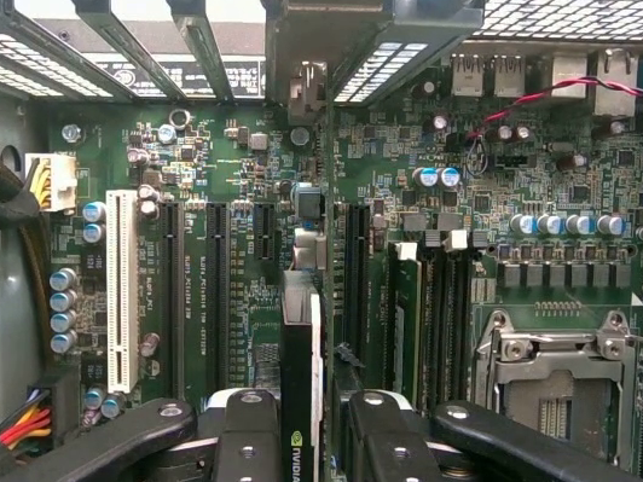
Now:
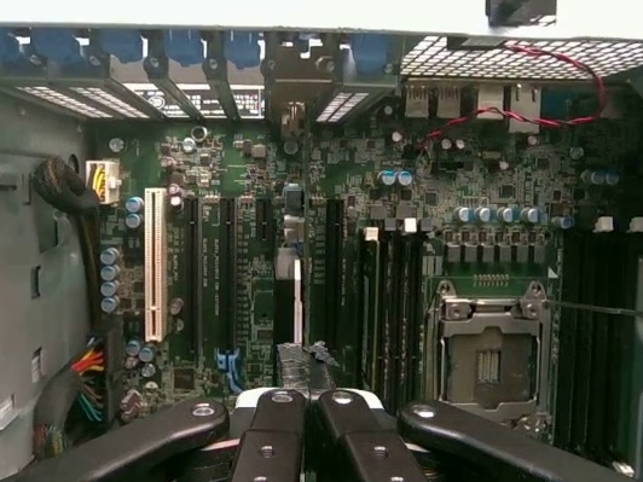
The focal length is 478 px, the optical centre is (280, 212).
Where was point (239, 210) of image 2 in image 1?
[233, 219]
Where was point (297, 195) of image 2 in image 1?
[314, 199]
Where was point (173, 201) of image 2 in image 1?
[145, 207]
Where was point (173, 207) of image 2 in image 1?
[145, 215]
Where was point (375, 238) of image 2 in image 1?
[412, 257]
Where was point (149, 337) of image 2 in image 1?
[113, 386]
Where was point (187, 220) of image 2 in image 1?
[164, 232]
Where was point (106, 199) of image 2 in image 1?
[53, 205]
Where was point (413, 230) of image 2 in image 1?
[463, 245]
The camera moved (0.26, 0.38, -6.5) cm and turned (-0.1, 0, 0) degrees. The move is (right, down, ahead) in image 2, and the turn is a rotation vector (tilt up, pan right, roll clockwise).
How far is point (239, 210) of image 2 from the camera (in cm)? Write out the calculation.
In image 1: (233, 219)
Lens distortion: small
With the camera's turn undone = (233, 219) rotated by (0.1, 0, 0) degrees = (233, 218)
Shift in y = 218 - 210 = 8 px, too small to triangulate
Estimated depth ≈ 27.7 cm
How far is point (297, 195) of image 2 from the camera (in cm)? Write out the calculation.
In image 1: (314, 199)
Lens distortion: small
With the camera's turn undone = (314, 199) rotated by (0.1, 0, 0) degrees = (314, 198)
Shift in x = 314 - 297 = 17 px
Pixels from centre = 314 - 280 = 34 px
Depth = (focal length · move right - pixels from centre · move ahead) / shift = (478 · 0.26 - 34 · (-6.5)) / 17 = (124.28 - (-221)) / 17 = 345.28 / 17 = 20.3 cm
